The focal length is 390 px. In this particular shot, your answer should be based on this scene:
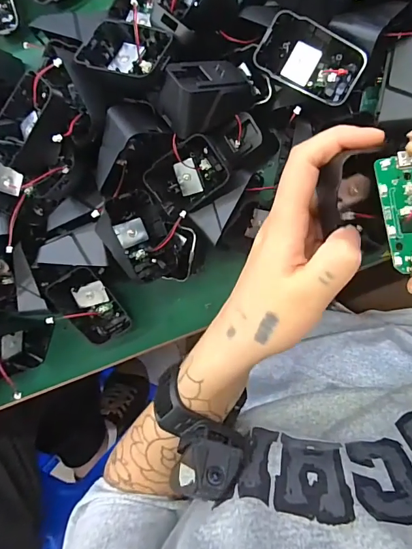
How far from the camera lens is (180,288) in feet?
1.195

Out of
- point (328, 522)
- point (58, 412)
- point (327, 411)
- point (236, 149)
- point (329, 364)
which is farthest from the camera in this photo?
point (58, 412)

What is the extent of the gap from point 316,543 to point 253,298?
5.05 inches

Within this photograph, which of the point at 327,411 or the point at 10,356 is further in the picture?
the point at 10,356

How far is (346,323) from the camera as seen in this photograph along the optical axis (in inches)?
15.64

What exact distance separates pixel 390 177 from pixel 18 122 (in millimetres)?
287

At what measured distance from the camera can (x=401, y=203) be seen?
7.39 inches

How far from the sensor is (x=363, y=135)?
7.48 inches

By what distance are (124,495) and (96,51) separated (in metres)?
0.339

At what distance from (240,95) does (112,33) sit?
0.109 m

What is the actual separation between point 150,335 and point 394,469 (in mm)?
227

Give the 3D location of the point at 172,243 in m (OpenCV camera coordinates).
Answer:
(-0.026, -0.028, 0.327)

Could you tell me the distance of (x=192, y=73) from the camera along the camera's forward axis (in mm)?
266

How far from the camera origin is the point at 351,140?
0.627 ft

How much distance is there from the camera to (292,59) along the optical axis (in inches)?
10.09

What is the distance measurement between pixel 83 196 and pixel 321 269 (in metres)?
0.215

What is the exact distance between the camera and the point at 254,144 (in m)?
0.292

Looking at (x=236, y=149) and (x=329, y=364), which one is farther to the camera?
(x=329, y=364)

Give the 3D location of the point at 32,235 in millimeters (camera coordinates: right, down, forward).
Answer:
(-152, -38, 368)

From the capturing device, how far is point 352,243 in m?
0.203

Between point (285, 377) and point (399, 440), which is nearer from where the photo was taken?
point (399, 440)

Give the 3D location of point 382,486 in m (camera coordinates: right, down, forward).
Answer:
(0.105, 0.122, 0.234)

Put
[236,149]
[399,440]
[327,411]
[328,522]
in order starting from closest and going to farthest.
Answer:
[328,522] → [399,440] → [236,149] → [327,411]
